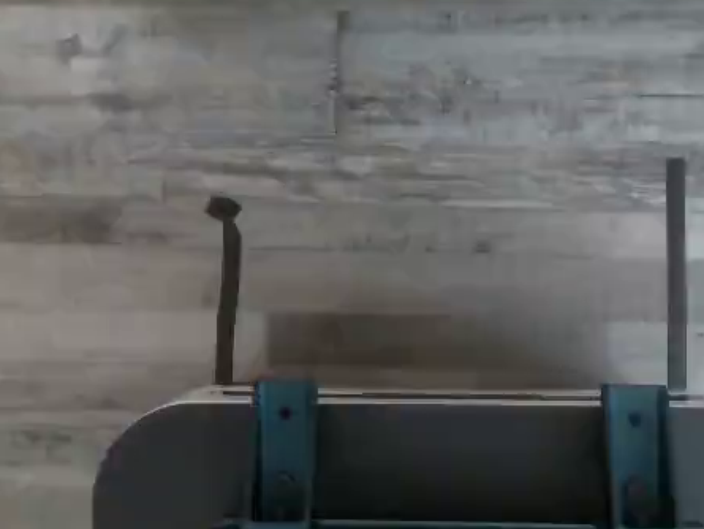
Q1. how far away is the spot at pixel x=48, y=420 from the camera in this shot
(A) 100.8 centimetres
(B) 60.2 centimetres
(C) 35.9 centimetres
A1. A

Q2. What's the range from the camera to the spot at pixel x=639, y=523?
(A) 61.1 centimetres
(B) 36.2 centimetres
A2. A

Q3. Tell me which of the spot at pixel x=633, y=114 and the spot at pixel x=595, y=437 is more distant from the lens.
(A) the spot at pixel x=633, y=114
(B) the spot at pixel x=595, y=437
A3. A

Q4. How far into the scene is the spot at pixel x=119, y=504, counting from the camera?
(A) 33.0 centimetres
(B) 66.9 centimetres
(C) 275.0 centimetres
(D) 135.7 centimetres
A4. B

Q5. Calculate the distance from the spot at pixel x=24, y=222 to the spot at pixel x=119, y=504.
(A) 20.7 centimetres
(B) 44.1 centimetres
A5. B

